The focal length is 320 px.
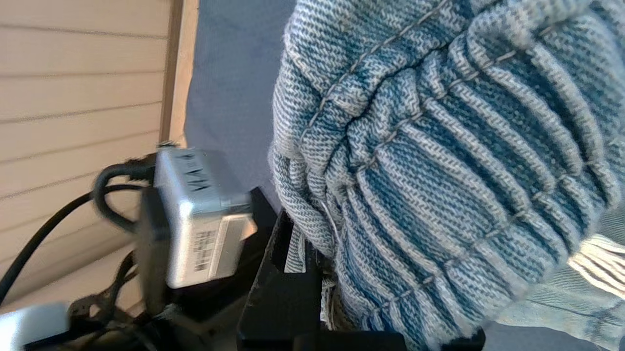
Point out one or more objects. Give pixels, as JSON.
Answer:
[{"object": "gathered waistband", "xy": [439, 171]}]

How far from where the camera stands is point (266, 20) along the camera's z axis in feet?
0.888

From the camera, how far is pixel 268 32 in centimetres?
27.4
